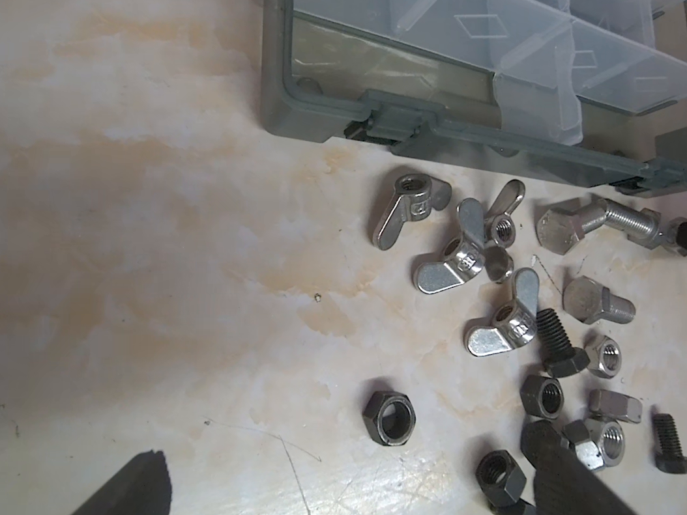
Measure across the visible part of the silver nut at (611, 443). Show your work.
Physical span ≈ 2.8 cm
Edges: (598, 418), (620, 460)
Span in the image = sqrt((620 - 598)^2 + (460 - 418)^2) = 47 px
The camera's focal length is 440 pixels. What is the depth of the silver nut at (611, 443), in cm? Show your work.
Distance = focal length * physical span / span in the image = 440 * 2.8 / 47 = 26.2 cm
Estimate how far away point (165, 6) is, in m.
0.187
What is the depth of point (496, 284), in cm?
24.6
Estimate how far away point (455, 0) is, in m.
0.207
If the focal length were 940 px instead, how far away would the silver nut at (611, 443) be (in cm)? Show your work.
Distance = focal length * physical span / span in the image = 940 * 2.8 / 47 = 56.0 cm
